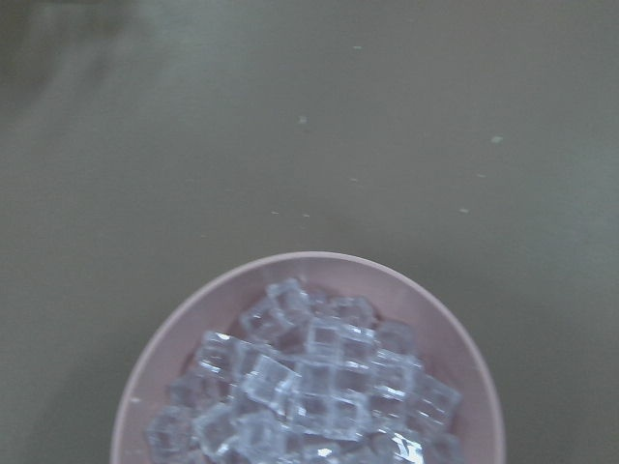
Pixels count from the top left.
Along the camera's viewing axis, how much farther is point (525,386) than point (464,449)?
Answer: Approximately 3.0 inches.
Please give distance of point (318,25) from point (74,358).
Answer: Approximately 13.2 inches.
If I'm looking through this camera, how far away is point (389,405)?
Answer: Approximately 10.4 inches.
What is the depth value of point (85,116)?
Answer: Approximately 14.6 inches.
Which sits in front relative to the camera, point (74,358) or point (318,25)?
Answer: Point (74,358).
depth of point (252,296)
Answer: Approximately 10.9 inches.
